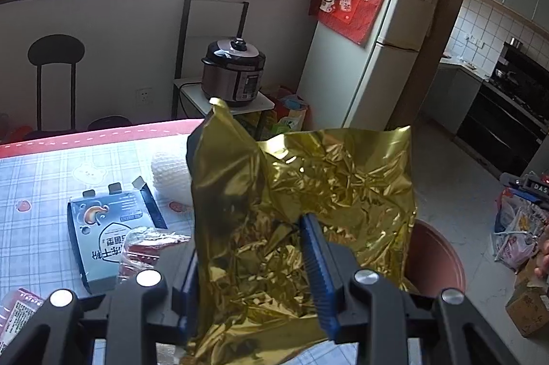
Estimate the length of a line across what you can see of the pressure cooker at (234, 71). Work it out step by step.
Actual size ≈ 26.1 cm
Endpoints: (203, 64), (261, 78)
Size in pixels = √((261 - 203)² + (78 - 64)²) = 60 px
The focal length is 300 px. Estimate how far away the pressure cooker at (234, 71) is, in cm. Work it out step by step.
Depth = focal length · actual size / size in pixels = 300 · 26.1 / 60 = 130.5 cm
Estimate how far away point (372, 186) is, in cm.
13.5
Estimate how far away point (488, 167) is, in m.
2.465
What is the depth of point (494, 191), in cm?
216.2
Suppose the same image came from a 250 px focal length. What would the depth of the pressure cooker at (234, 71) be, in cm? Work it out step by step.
Depth = focal length · actual size / size in pixels = 250 · 26.1 / 60 = 108.8 cm
